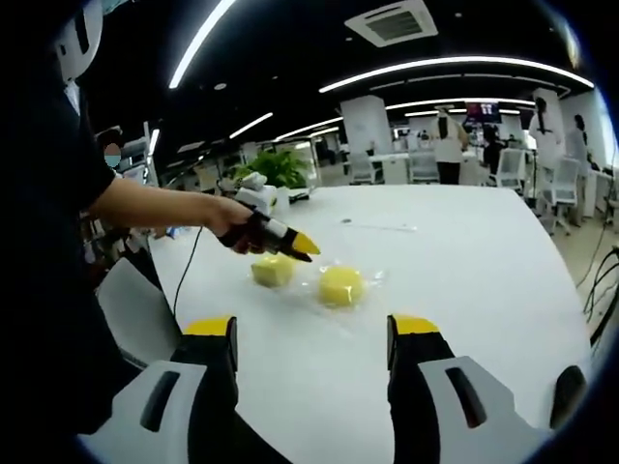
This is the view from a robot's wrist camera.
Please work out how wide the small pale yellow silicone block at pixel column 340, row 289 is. around 7.5 cm
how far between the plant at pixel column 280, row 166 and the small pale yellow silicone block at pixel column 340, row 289 around 74.0 cm
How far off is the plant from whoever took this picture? around 92.1 cm
